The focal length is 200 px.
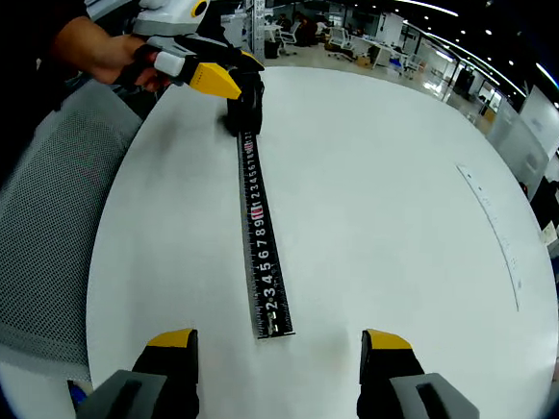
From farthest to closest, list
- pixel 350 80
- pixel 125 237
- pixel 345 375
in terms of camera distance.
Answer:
pixel 350 80 > pixel 125 237 > pixel 345 375

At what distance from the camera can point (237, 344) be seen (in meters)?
0.129

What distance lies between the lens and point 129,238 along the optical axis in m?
0.175

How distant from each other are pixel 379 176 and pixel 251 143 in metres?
0.161

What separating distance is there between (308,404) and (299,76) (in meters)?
0.571

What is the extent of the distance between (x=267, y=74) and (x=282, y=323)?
51.3cm

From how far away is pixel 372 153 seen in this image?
0.250 meters

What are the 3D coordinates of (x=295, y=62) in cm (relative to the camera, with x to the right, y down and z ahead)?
(22.9, -217.2, 241.6)

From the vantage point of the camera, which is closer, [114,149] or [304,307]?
[304,307]

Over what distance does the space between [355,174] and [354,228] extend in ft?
0.241

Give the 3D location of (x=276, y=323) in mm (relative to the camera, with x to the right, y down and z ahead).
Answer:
(-2, 79, 126)

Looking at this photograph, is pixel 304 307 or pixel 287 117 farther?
pixel 287 117

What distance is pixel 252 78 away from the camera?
23.1cm

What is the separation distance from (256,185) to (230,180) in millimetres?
35

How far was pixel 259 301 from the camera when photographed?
0.138m

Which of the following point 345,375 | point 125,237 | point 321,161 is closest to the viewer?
point 345,375

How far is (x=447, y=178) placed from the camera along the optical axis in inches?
9.36

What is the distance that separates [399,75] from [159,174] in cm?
424.8

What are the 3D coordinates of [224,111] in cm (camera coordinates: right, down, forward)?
(-9.0, -16.4, 30.2)

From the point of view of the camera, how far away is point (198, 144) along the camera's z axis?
25.3cm

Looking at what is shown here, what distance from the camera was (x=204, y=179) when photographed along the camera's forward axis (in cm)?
21.7

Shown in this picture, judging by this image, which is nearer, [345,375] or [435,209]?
[345,375]

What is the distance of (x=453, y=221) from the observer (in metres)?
0.197
